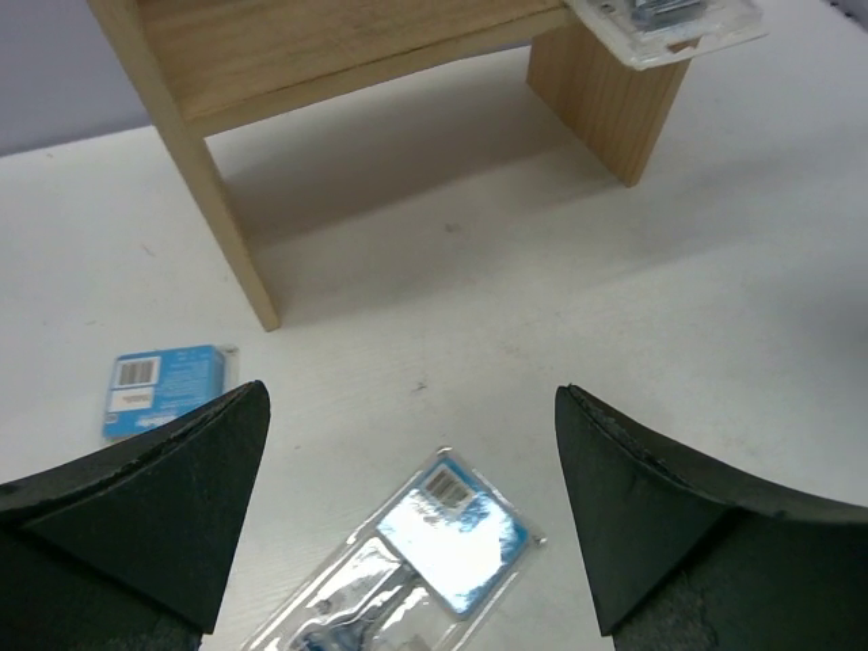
* **fingers to the blue-carded blister pack seen at (158,385) forward along the gripper's axis:** 14.6 cm
* **the blue-carded blister pack seen at (158,385) side-to-side offset from the gripper axis:** 21.2 cm left
